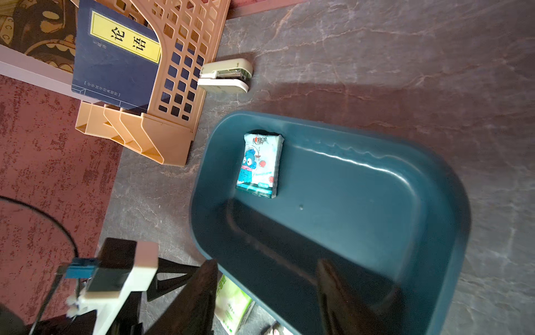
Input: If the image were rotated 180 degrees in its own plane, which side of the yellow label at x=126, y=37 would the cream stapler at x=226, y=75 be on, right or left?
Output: Left.
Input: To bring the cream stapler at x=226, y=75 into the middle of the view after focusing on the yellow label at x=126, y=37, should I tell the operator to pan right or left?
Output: Right.
